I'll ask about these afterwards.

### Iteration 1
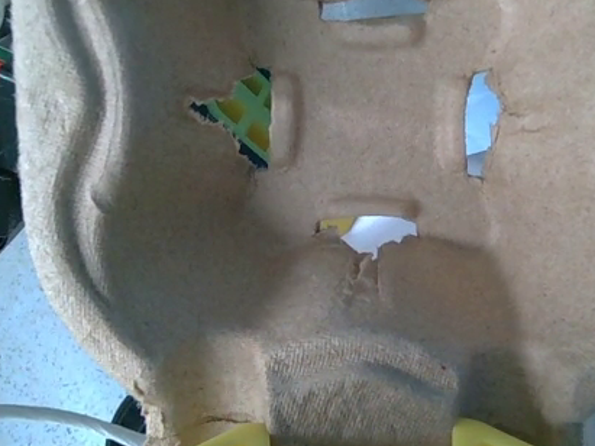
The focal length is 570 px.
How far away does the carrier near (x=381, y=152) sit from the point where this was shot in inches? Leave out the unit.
4.7


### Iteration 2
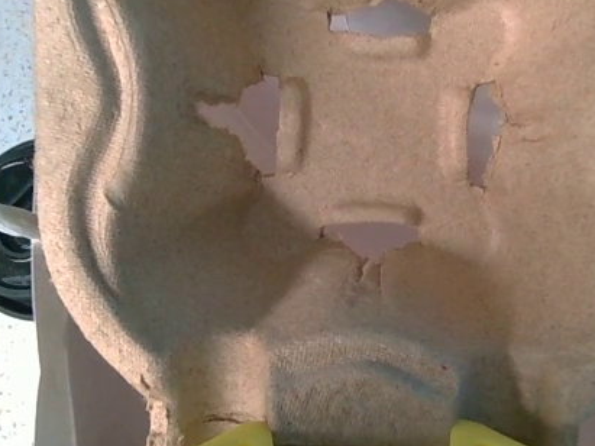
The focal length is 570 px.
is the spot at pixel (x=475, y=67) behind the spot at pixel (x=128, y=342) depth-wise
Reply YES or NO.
YES

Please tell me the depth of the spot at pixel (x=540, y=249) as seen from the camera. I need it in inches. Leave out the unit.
3.9

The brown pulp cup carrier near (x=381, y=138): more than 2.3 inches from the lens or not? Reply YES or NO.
YES


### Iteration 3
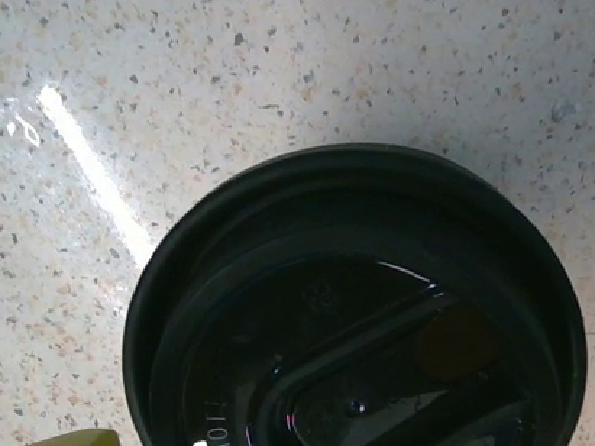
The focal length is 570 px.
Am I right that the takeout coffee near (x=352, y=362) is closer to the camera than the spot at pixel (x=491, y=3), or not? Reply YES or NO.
YES

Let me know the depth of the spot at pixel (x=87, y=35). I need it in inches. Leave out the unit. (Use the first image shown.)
3.4


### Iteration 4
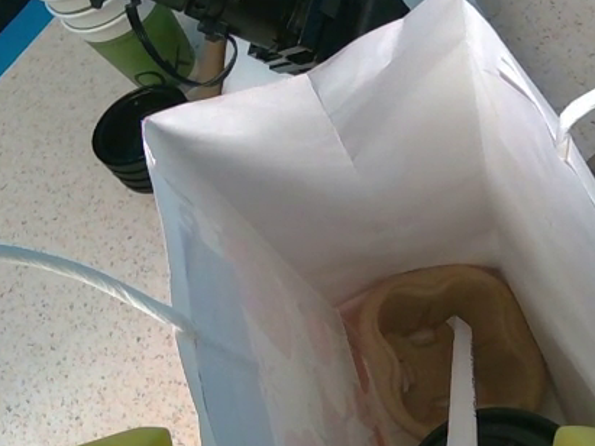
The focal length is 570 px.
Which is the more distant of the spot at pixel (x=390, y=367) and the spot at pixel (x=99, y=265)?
spot at pixel (x=99, y=265)

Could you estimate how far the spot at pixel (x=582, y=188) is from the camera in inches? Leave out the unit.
5.3

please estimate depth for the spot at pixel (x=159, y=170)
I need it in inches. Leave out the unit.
7.1

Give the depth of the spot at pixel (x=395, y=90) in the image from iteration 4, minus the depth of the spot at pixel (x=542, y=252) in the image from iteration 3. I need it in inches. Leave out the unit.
3.7

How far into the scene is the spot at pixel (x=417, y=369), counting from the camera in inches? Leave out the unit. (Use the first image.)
3.4

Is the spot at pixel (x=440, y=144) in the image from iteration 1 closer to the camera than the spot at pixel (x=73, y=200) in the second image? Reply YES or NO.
NO

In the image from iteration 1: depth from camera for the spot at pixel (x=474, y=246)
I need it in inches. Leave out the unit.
4.6

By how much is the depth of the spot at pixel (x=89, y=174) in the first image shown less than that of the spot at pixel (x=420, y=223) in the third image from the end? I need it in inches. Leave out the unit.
1.1

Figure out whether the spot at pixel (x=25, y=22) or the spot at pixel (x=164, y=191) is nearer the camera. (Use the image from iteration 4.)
spot at pixel (x=164, y=191)

